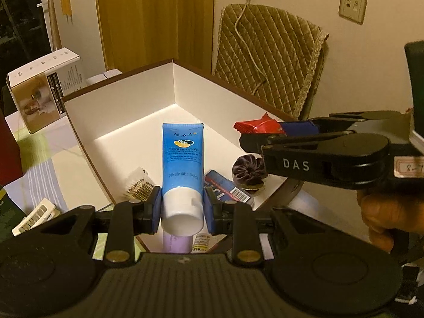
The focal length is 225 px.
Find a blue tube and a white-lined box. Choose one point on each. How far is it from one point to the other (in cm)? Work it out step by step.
Blue tube: at (182, 157), depth ≈ 17.1 cm
White-lined box: at (116, 115), depth ≈ 43.3 cm
Difference in the image plane ≈ 14.7 cm
Depth difference = 43.3 − 17.1 = 26.2 cm
Straight-line distance = √(difference in the image plane² + depth difference²) = √(14.7² + 26.2²) = 30.0 cm
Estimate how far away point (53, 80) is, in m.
0.434
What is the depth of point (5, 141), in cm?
32.0
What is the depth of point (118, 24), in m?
0.621
